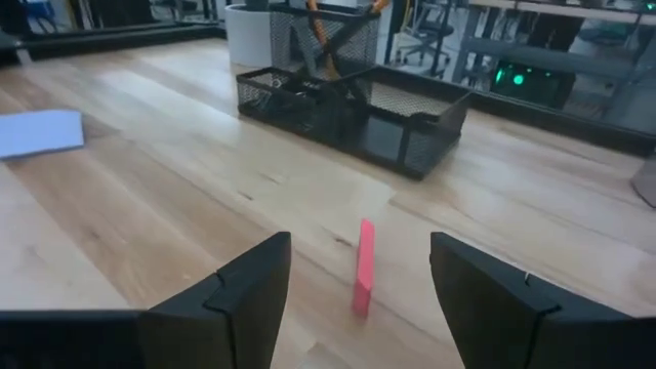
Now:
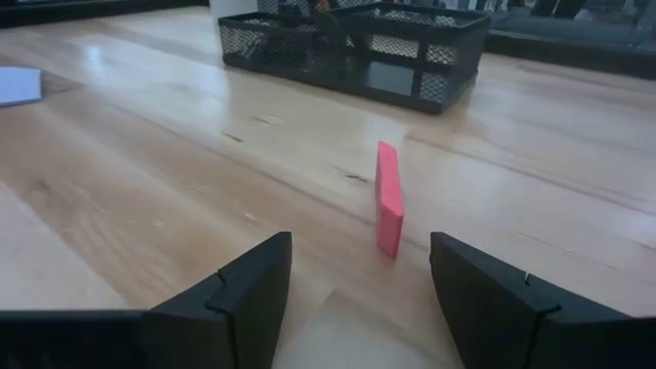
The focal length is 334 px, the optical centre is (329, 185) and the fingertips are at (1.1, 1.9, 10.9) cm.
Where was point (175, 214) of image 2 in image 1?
[201, 269]
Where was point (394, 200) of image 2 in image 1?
[366, 275]
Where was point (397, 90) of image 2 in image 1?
[386, 155]
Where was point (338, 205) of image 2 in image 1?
[326, 266]
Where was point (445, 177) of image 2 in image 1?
[416, 246]
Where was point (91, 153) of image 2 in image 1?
[131, 207]
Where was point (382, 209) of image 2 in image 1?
[357, 282]
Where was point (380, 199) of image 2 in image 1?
[357, 271]
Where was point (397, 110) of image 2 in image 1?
[385, 173]
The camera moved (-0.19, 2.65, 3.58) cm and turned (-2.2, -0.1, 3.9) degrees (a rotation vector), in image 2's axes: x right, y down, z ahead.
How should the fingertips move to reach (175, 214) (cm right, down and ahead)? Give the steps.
Same point in image 1: (201, 269)
Lens distortion: small
Without the rotation = (201, 269) rotated by (2.2, 0.1, -3.9) degrees = (208, 264)
Parallax in y = 264 − 214 = 50 px
Pixels from centre = 264 − 185 = 79 px
Depth = (focal length × move down − pixels from centre × move ahead) / parallax = (334 × 2.65 − 79 × 3.58) / 50 = (885.1 − 282.82) / 50 = 602.28 / 50 = 12.0 cm
Right of the camera = (x − centre x) × depth / focal length = (175 − 329) × 12.0 / 334 = -5.5 cm
Down from the camera = (y − centre y) × depth / focal length = (214 − 185) × 12.0 / 334 = 1.0 cm
Offset = (right, down, depth) − fingertips = (-5.5, 1.0, 12.0) − (1.1, 1.9, 10.9) = (-6.6, -0.9, 1.1) cm
Between the fingers? no
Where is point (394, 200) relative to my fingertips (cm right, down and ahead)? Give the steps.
Same point in image 1: (366, 275)
Lens distortion: small
Without the rotation = (366, 275) rotated by (2.2, 0.1, -3.9) degrees = (372, 259)
Parallax in y = 259 − 200 = 59 px
Pixels from centre = 259 − 185 = 74 px
Depth = (focal length × move down − pixels from centre × move ahead) / parallax = (334 × 2.65 − 74 × 3.58) / 59 = (885.1 − 264.92) / 59 = 620.18 / 59 = 10.5 cm
Right of the camera = (x − centre x) × depth / focal length = (394 − 329) × 10.5 / 334 = 2.0 cm
Down from the camera = (y − centre y) × depth / focal length = (200 − 185) × 10.5 / 334 = 0.5 cm
Offset = (right, down, depth) − fingertips = (2.0, 0.5, 10.5) − (1.1, 1.9, 10.9) = (0.9, -1.4, -0.4) cm
Between the fingers? maybe
